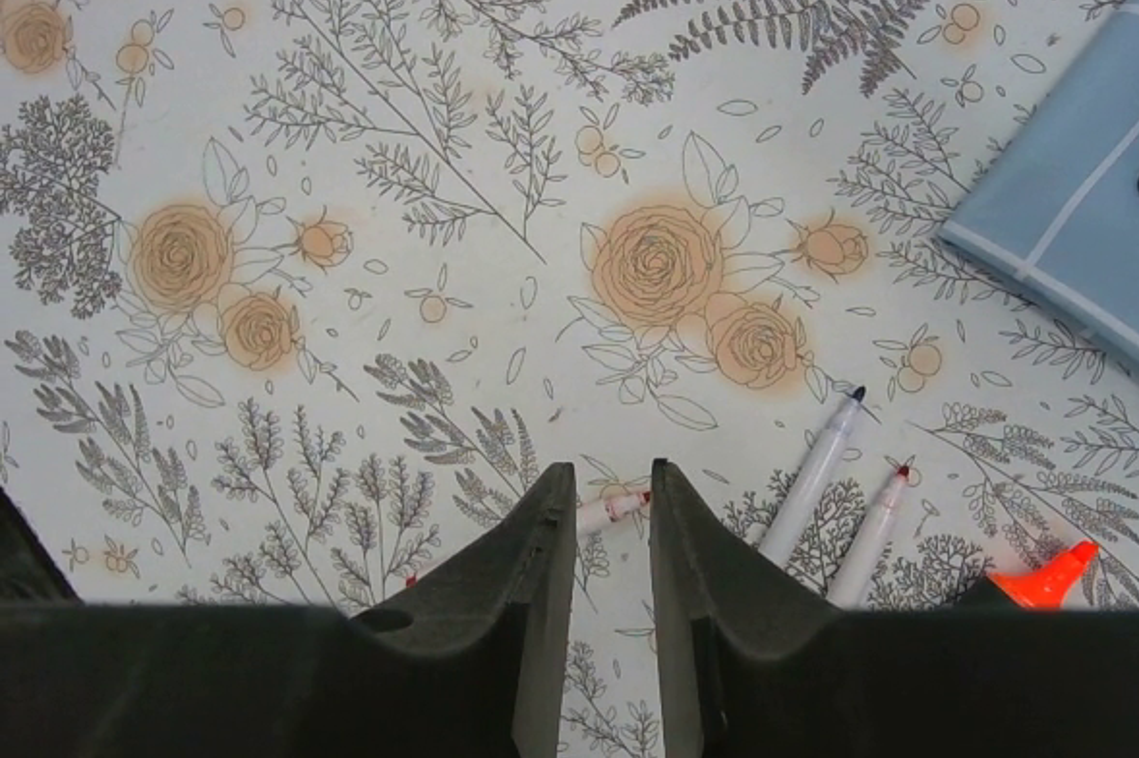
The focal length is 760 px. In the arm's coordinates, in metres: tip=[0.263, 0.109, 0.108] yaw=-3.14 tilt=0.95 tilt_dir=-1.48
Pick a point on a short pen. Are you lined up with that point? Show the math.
Short pen: at (615, 507)
Where the gripper would land, going straight down: (653, 466)
Error right in the picture ~ -0.011 m
Error up in the picture ~ -0.013 m
Picture right, in the arm's axes = (cos(yaw), sin(yaw)) = (cos(-3.14), sin(-3.14)) = (-1.000, -0.002)
Picture up, in the arm's axes = (-sin(yaw), cos(yaw)) = (0.002, -1.000)
Move = error right * picture right + error up * picture up = -0.011 * (-1.000, -0.002) + (-0.013) * (0.002, -1.000) = (0.011, 0.013) m
New position = tip + move = (0.263, 0.109) + (0.011, 0.013) = (0.274, 0.122) m
Length of the move = sqrt(0.011**2 + 0.013**2) = 0.017 m
Lined up (within 0.02 m)? 0.017 < 0.02, so yes
